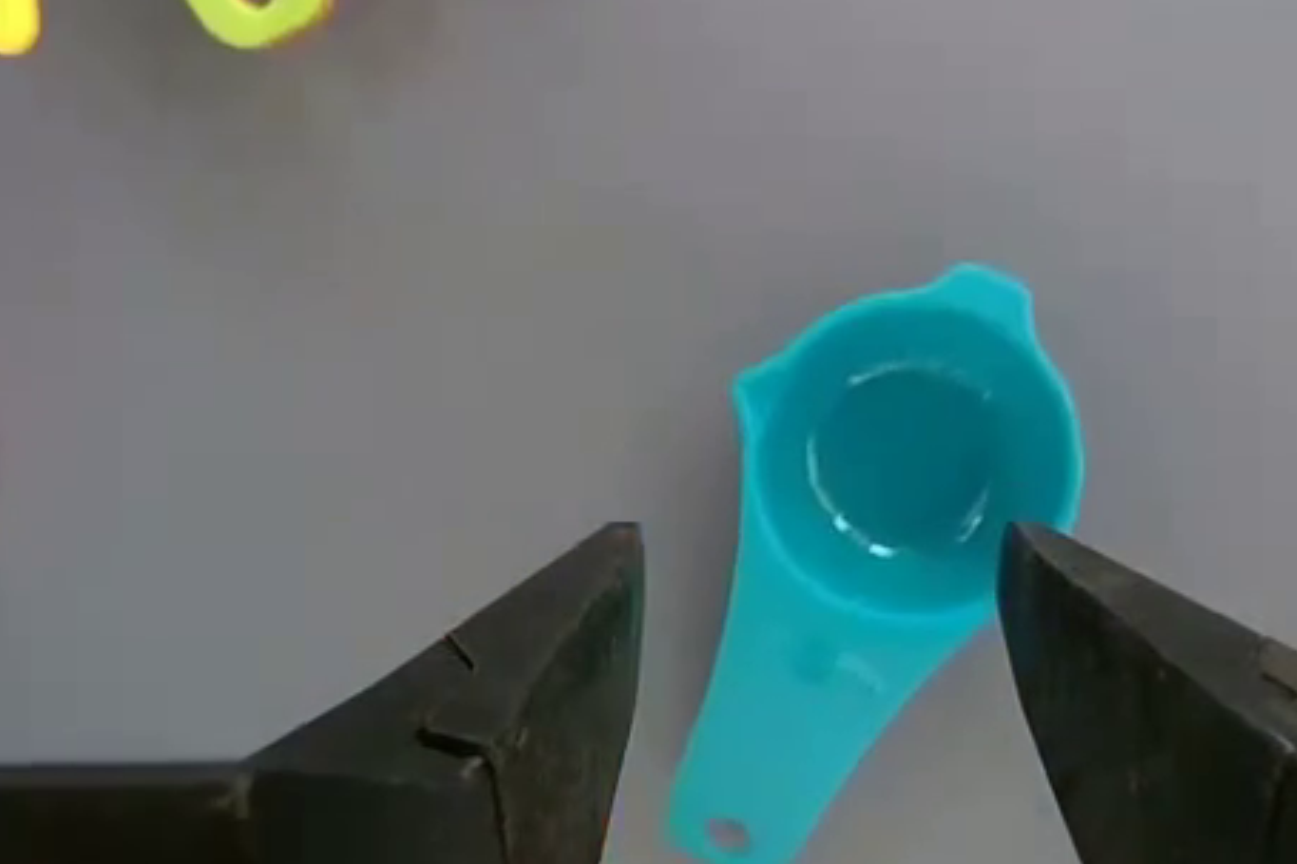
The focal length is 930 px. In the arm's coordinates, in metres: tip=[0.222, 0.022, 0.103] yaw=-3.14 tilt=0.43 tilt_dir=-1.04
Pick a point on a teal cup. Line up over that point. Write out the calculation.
Teal cup: at (882, 531)
Where the gripper would land: (906, 514)
Offset right in the picture ≈ -0.005 m
Offset up in the picture ≈ -0.004 m
Picture right, in the arm's axes = (cos(yaw), sin(yaw)) = (cos(-3.14), sin(-3.14)) = (-1.000, -0.002)
Picture up, in the arm's axes = (-sin(yaw), cos(yaw)) = (0.002, -1.000)
Move = offset right × picture right + offset up × picture up = -0.005 × (-1.000, -0.002) + (-0.004) × (0.002, -1.000) = (0.005, 0.004) m
Goal = tip + move = (0.222, 0.022) + (0.005, 0.004) = (0.227, 0.026) m
Distance to move = √(0.005² + 0.004²) = 0.006 m
Lined up already (within 0.02 m)? 0.006 < 0.02, so yes
